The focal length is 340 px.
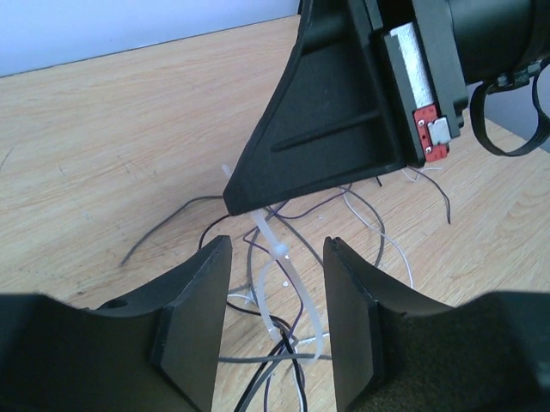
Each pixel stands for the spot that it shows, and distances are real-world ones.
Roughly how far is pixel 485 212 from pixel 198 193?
13.85 inches

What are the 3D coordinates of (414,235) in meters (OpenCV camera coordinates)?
(0.157, 0.032, 0.378)

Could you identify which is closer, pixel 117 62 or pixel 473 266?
pixel 473 266

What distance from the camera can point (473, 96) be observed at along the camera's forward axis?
0.500 feet

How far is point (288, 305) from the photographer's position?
0.301 metres

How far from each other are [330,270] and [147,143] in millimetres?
351

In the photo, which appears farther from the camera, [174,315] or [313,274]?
[313,274]

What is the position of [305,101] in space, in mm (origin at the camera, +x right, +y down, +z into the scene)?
(13, -45, 144)

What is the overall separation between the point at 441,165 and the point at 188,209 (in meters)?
0.350

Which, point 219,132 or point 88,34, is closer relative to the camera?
point 219,132

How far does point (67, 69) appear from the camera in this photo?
18.91 inches

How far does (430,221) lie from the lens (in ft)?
1.294

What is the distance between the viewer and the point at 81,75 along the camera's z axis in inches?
18.82

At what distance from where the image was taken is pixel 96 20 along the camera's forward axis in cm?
52.8

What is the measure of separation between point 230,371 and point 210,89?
15.61 inches

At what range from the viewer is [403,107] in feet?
0.396

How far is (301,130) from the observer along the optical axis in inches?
5.77
